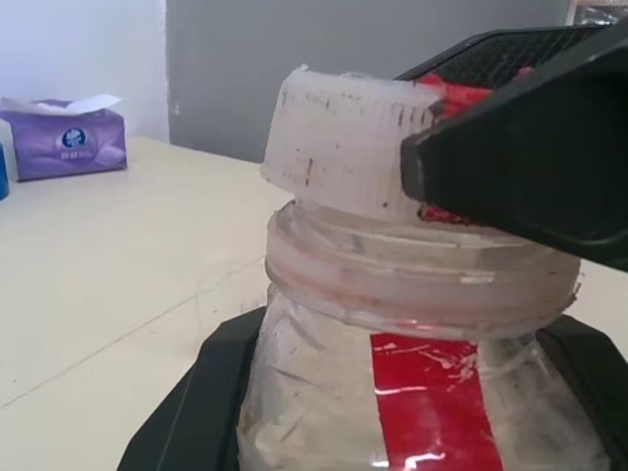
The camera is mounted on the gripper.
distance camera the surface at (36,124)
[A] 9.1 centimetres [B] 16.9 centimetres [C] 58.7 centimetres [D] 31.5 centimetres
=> C
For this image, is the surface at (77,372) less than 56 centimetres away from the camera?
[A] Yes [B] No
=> A
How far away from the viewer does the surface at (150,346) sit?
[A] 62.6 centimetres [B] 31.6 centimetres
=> B
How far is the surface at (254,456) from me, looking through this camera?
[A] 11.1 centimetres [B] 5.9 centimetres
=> B
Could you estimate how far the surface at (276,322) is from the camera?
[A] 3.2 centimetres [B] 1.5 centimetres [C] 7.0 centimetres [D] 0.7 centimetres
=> C
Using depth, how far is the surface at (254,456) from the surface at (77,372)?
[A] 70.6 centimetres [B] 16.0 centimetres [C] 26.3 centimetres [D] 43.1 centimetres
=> C
